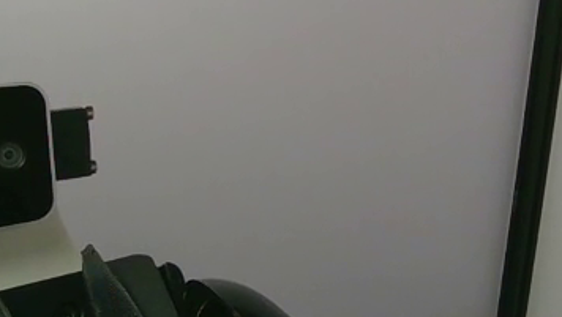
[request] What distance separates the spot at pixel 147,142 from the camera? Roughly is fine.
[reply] The spot at pixel 147,142 sits 29 inches from the camera.
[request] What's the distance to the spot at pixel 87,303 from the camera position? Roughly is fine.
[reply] The estimated depth of the spot at pixel 87,303 from the camera is 7 inches.
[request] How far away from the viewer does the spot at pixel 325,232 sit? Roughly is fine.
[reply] The distance from the camera to the spot at pixel 325,232 is 33 inches.
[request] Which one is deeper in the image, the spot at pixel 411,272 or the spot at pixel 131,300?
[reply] As for the spot at pixel 131,300 and the spot at pixel 411,272, the farther away is the spot at pixel 411,272.
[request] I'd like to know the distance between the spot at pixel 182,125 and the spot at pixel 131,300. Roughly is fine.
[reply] Measured point to point, the spot at pixel 182,125 and the spot at pixel 131,300 are 22 inches apart.
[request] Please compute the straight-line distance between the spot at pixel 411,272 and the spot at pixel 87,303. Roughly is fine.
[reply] The distance from the spot at pixel 411,272 to the spot at pixel 87,303 is 30 inches.
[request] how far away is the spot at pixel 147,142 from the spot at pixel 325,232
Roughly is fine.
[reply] Going straight from the spot at pixel 325,232 to the spot at pixel 147,142 covers 10 inches.
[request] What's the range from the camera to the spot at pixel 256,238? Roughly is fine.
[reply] Looking through the camera, the spot at pixel 256,238 is about 32 inches away.
